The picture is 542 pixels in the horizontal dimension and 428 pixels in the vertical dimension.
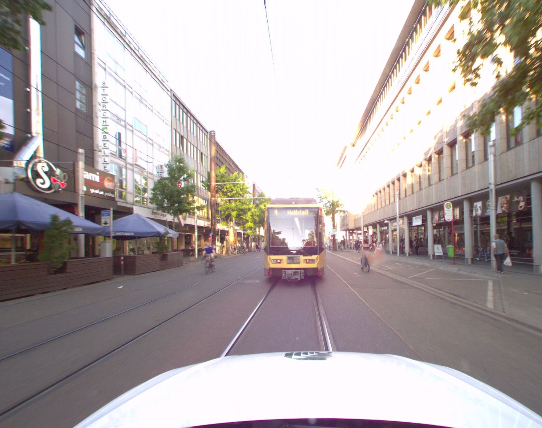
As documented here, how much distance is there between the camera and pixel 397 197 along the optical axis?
27795 millimetres

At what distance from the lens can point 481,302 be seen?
22.3 ft

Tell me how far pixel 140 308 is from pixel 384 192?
30.7 metres

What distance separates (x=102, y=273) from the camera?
12790 mm

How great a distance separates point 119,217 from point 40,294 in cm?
1150

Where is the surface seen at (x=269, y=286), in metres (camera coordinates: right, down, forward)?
(0.01, 2.58, 10.34)

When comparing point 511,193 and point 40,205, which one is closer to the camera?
point 40,205

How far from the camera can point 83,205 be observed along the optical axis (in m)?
15.1

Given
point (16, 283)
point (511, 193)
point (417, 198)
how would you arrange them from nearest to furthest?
point (16, 283) → point (511, 193) → point (417, 198)

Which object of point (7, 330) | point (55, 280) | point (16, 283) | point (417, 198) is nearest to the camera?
point (7, 330)

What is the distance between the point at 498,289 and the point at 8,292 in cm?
1441

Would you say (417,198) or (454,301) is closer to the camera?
(454,301)

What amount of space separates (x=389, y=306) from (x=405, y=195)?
2227 cm

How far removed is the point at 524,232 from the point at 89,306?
68.1ft

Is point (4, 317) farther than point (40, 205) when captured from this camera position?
No

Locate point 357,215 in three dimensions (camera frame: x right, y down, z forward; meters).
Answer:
(15.33, 0.39, 49.71)

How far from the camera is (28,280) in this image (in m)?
9.65

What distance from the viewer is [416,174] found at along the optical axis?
22918 mm

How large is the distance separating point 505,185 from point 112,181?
821 inches

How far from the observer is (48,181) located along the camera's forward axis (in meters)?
14.0

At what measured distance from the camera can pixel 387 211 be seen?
3064 cm

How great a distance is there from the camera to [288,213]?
428 inches

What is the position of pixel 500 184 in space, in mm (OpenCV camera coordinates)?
(10767, -1388, 12664)
